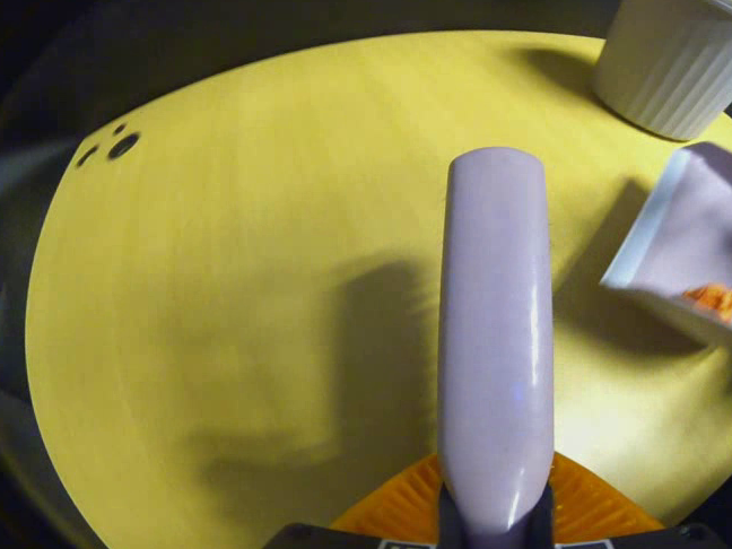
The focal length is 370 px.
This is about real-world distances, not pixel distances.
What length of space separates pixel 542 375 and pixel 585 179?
0.264 metres

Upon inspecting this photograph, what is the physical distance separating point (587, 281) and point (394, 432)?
0.178 meters

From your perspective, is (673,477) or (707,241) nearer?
(673,477)

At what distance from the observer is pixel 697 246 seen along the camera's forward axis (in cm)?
20.9

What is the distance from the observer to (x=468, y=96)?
1.137 feet

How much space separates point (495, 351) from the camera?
10.1cm

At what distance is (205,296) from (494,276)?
0.216m

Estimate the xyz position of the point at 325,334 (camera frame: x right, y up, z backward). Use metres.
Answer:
(-0.027, -0.042, -0.226)

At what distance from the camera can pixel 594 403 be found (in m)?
0.179

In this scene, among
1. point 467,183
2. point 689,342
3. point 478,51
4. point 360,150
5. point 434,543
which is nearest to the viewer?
point 434,543

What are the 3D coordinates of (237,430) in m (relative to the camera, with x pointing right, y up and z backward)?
(-0.090, -0.106, -0.201)

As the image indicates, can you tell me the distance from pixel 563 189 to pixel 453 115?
143mm

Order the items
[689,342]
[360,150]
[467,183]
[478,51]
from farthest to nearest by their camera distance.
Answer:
[478,51]
[360,150]
[689,342]
[467,183]

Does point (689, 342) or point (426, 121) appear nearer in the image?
point (689, 342)

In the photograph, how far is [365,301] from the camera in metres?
0.235

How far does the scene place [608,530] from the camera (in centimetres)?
5.6

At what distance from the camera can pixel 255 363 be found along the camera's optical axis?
0.222 metres

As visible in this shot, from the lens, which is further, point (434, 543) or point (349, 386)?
point (349, 386)

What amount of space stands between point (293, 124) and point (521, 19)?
47.1 cm

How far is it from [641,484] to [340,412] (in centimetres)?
20.0

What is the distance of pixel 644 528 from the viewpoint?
5.1 cm

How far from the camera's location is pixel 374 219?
26.7cm

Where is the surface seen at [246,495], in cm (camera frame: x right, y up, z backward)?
(-8.9, -14.7, -17.8)
